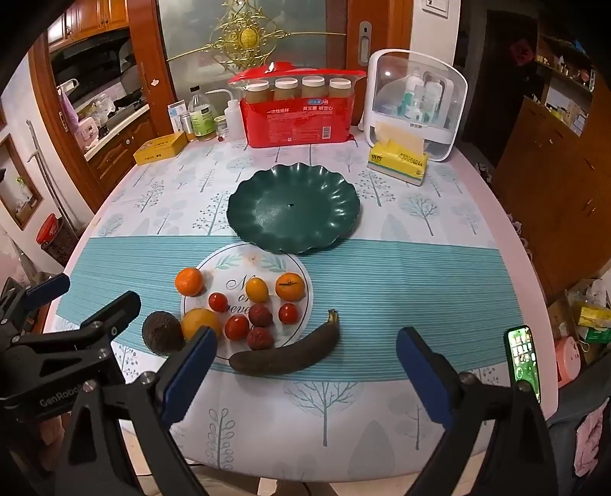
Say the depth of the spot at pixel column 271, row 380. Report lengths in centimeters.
The camera is 26.4 centimeters from the spot at pixel column 271, row 380.
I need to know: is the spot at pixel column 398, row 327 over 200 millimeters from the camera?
yes
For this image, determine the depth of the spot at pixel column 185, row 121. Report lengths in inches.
23.7 inches or so.
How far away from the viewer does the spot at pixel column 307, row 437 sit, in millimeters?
Estimated at 221 millimeters.
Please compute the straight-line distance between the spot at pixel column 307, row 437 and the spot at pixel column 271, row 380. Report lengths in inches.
Around 3.4 inches, point to point.
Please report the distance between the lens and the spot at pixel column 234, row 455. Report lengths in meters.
Maybe 0.203 meters.
